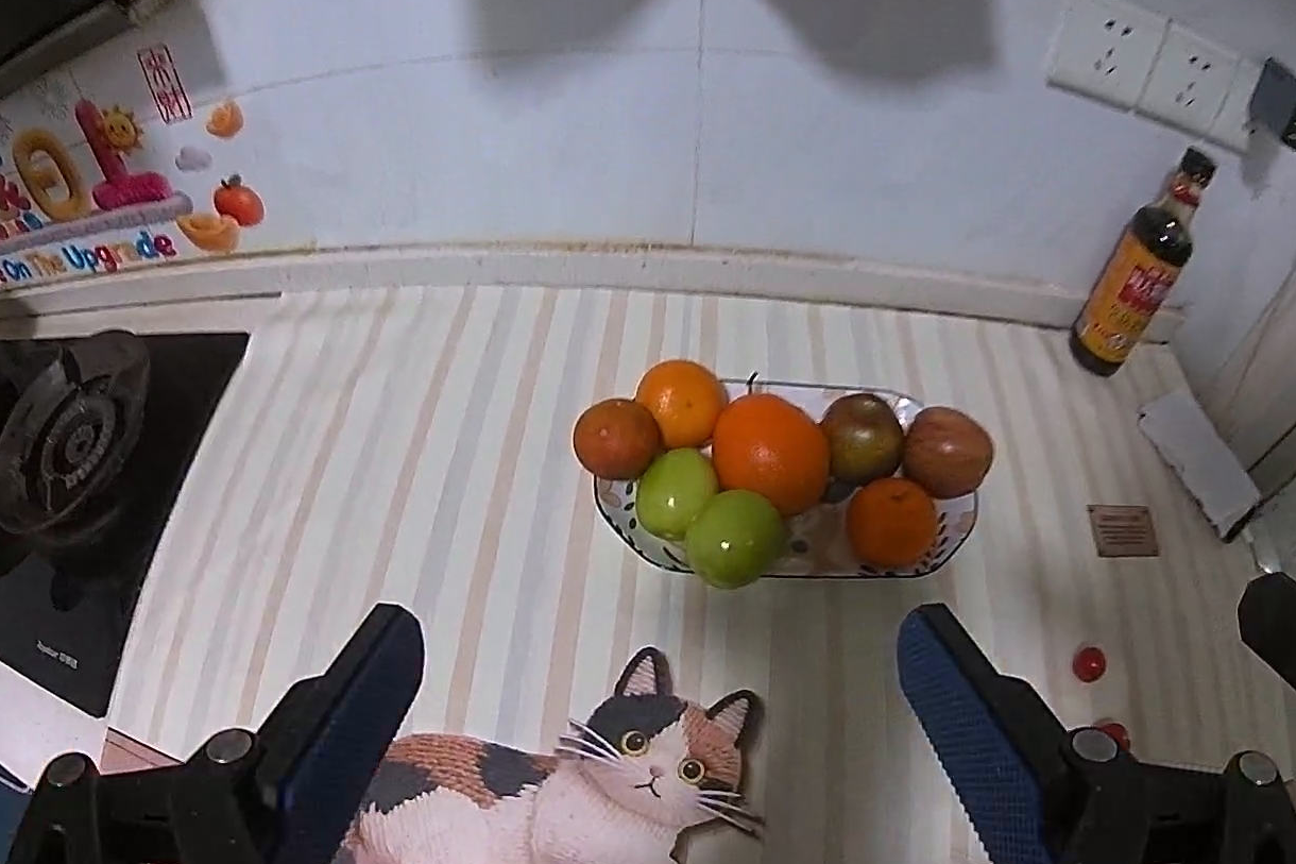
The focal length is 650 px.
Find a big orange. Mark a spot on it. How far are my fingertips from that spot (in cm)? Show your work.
Where the fingertips would meet: pixel (655, 596), depth ≈ 13.1 cm
Big orange: pixel (769, 454), depth ≈ 39.5 cm
Forward = object depth - fingertip depth = 39.5 - 13.1 = 26.4 cm
Right of the fingertips ≈ 6.9 cm
Down from the fingertips ≈ -1.8 cm
Distance = sqrt(forward^2 + right^2 + down^2) = sqrt(26.4^2 + 6.9^2 + (-1.8)^2) = 27.3 cm
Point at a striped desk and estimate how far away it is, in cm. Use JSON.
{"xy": [439, 471], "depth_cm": 47.0}
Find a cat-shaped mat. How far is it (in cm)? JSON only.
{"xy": [568, 799], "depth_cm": 33.8}
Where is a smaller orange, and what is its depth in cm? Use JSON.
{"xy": [681, 402], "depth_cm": 43.2}
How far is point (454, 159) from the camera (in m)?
0.482
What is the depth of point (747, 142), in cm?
45.9
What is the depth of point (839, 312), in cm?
56.4
